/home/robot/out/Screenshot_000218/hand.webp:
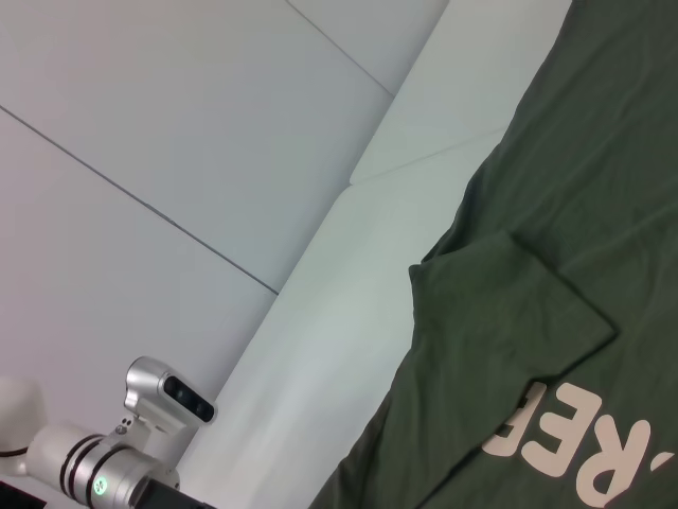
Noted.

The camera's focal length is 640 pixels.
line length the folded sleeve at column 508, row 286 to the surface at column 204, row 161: 60.2 centimeters.
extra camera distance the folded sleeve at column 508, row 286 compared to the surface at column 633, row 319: 10.1 centimeters.
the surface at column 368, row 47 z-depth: 107.9 centimeters.
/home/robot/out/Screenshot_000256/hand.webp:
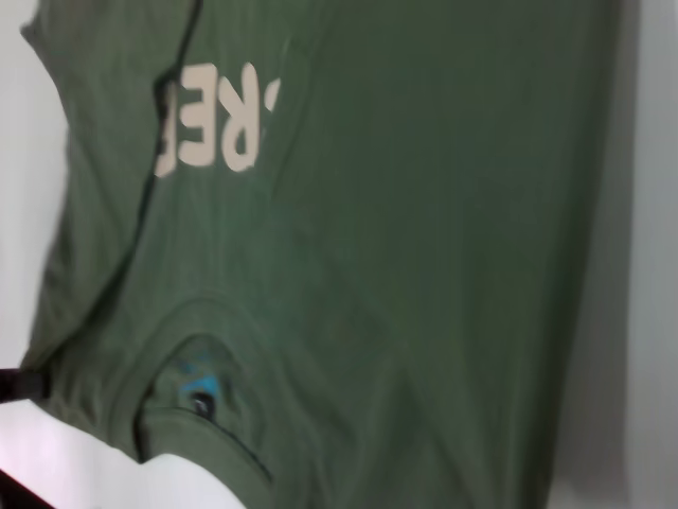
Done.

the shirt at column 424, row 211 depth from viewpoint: 22.7 centimeters.
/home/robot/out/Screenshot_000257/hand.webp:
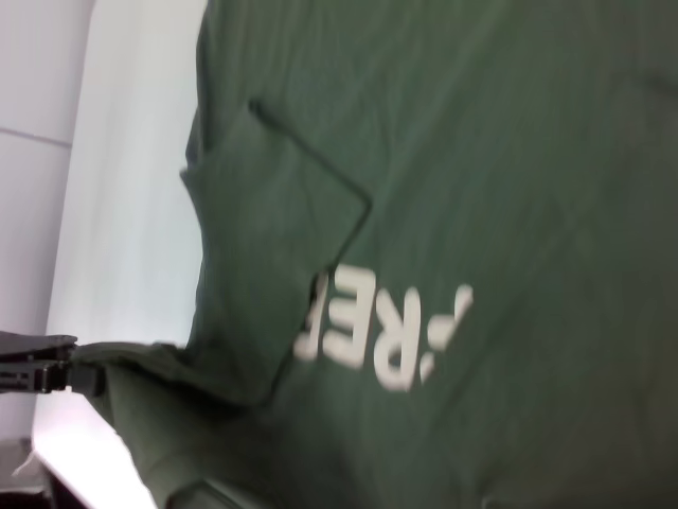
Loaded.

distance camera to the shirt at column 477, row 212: 31.6 centimeters.
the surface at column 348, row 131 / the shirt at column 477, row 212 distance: 11.9 centimeters.
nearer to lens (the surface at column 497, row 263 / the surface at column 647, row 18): The surface at column 647, row 18.
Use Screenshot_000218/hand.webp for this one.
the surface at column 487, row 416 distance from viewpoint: 42.5 centimeters.
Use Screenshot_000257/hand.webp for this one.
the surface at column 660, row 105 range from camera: 25.2 centimeters.
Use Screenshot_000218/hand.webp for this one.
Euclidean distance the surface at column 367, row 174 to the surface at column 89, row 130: 39.3 centimeters.
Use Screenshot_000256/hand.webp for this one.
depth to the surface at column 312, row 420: 28.2 centimeters.
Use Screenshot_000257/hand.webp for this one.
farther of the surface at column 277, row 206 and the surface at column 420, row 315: The surface at column 277, row 206.
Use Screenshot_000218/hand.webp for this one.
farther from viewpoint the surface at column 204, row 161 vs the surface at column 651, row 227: The surface at column 204, row 161.
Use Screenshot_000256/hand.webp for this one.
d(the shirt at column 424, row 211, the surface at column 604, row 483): 10.2 centimeters.
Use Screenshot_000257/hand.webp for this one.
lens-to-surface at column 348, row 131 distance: 40.0 centimeters.
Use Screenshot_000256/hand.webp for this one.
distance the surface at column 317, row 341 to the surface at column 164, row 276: 14.4 centimeters.
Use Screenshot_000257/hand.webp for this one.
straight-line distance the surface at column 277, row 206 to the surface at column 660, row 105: 26.0 centimeters.
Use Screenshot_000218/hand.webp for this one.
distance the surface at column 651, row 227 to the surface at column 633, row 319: 6.9 centimeters.
